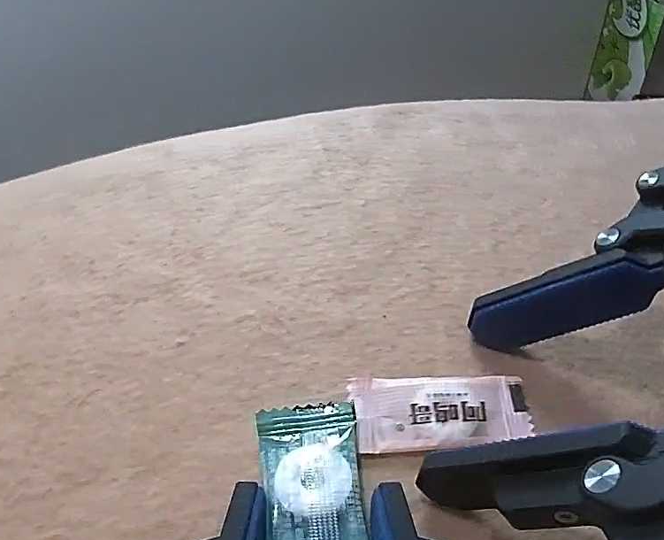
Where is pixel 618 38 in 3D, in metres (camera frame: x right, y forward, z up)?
(0.453, 0.733, 0.389)

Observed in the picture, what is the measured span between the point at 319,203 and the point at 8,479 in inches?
5.53

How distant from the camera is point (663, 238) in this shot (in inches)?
4.67

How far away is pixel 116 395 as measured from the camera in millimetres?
140

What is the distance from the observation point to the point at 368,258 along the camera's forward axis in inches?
7.16

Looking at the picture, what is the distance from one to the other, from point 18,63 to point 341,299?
0.568 metres

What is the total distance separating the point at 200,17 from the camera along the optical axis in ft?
1.882

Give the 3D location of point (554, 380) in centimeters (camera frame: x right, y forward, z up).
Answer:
(6.7, 15.0, -3.1)

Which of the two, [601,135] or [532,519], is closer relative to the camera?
[532,519]

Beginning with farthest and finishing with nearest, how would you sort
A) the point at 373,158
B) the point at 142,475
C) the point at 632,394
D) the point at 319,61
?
the point at 319,61 > the point at 373,158 > the point at 632,394 > the point at 142,475

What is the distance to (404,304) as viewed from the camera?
0.168 metres

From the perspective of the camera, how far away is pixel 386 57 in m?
0.691

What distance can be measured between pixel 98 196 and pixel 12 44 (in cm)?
46.5

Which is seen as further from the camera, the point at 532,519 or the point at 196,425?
the point at 196,425

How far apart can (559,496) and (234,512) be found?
6.4cm

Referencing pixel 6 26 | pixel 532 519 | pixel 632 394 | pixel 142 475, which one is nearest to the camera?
pixel 532 519

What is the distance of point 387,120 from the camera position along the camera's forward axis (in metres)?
0.250

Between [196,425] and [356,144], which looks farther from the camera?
[356,144]

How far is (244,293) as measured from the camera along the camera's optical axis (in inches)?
6.63

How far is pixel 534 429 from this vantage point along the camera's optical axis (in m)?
0.138

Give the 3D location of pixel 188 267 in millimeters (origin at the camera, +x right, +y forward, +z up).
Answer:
(-47, 176, 1)

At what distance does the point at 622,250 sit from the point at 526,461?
0.063m
